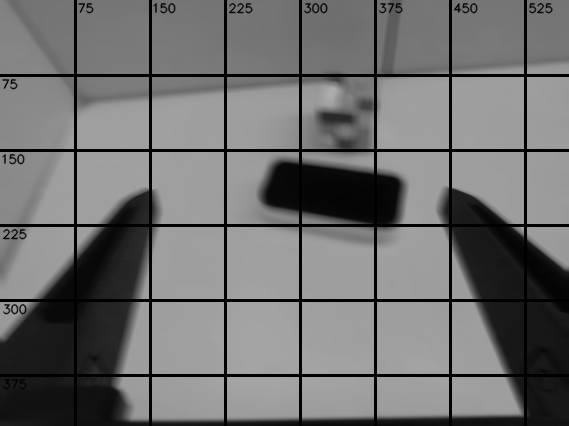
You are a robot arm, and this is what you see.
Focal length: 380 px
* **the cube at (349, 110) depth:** 37.3 cm
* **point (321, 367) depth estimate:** 29.9 cm
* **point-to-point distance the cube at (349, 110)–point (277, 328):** 21.5 cm
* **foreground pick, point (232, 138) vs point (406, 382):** Point (406, 382)
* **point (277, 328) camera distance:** 32.0 cm
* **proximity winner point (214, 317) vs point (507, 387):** Point (507, 387)
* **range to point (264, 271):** 35.0 cm
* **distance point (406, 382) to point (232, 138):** 31.0 cm
